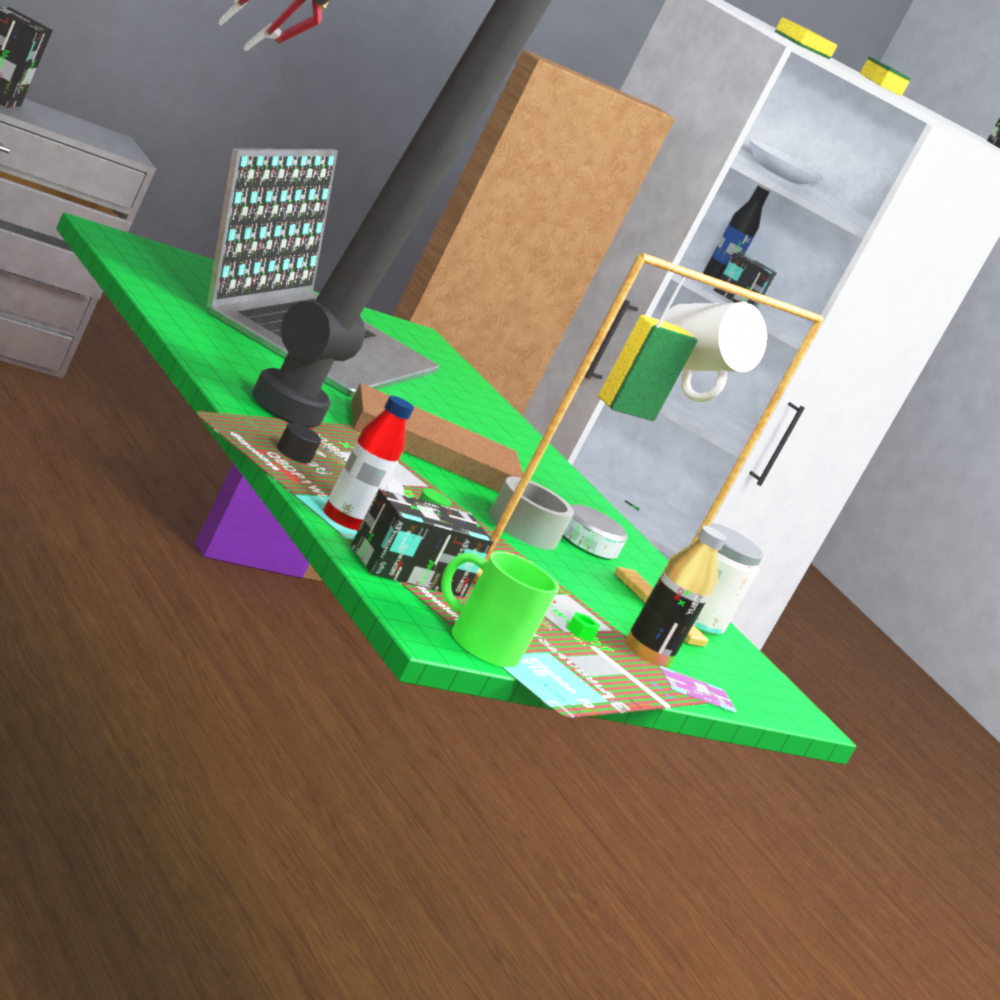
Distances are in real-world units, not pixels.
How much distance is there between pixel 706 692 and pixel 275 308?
920 millimetres

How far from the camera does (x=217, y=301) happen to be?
2.79m

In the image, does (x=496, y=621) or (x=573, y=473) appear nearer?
(x=496, y=621)

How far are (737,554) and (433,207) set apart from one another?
3.34 meters

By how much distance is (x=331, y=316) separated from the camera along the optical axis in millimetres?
2486

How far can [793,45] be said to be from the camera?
4.05m

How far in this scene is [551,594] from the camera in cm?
211.7

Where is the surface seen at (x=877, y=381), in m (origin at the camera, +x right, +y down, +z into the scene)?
(0.726, -0.228, 4.003)

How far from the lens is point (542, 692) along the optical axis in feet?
6.95

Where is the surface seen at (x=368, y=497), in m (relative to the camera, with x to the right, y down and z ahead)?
(-0.144, -0.003, 2.274)

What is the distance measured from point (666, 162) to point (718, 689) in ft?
6.03

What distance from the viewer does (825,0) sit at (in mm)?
5897

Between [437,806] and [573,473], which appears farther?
[437,806]

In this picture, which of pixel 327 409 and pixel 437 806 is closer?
pixel 327 409

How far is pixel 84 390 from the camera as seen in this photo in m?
4.32

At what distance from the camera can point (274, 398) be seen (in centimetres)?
250.9

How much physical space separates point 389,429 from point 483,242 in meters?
1.56
